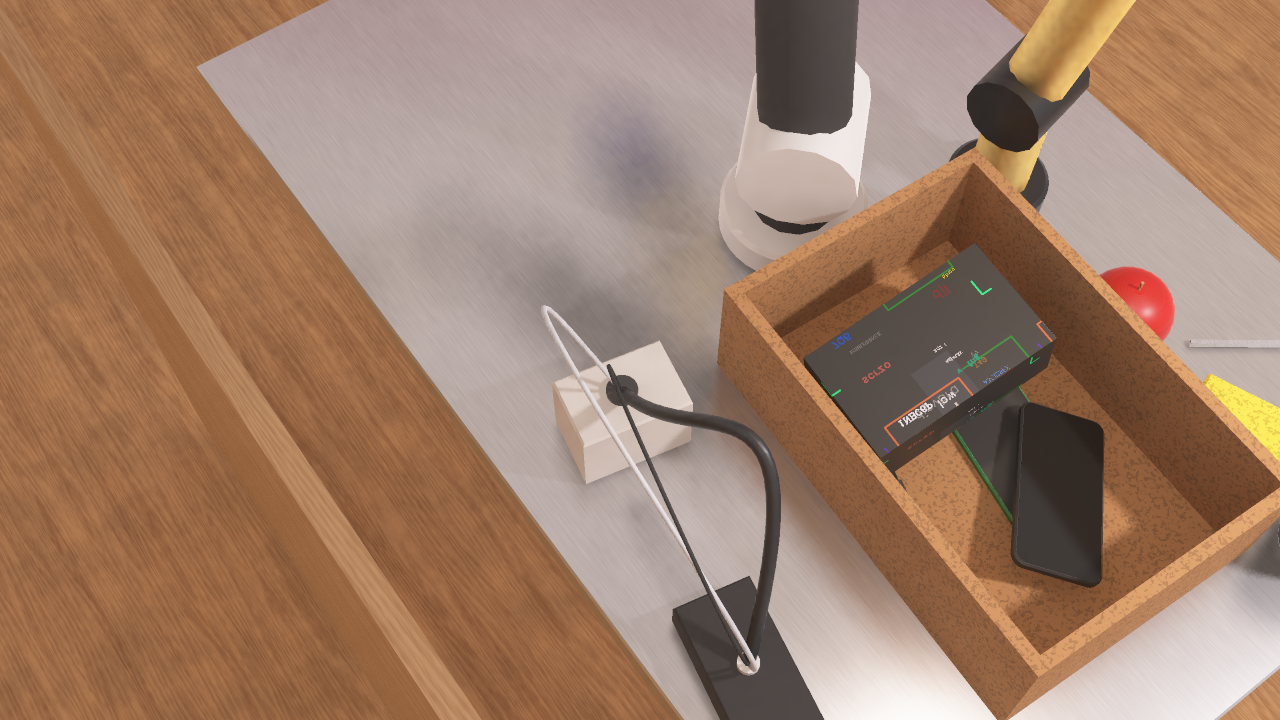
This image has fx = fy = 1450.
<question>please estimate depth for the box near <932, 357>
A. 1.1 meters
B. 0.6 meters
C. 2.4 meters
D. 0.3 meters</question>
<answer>A.</answer>
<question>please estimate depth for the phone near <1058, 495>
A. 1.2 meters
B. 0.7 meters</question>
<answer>A.</answer>
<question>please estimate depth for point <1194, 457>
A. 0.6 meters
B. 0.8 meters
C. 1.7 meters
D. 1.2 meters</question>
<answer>D.</answer>
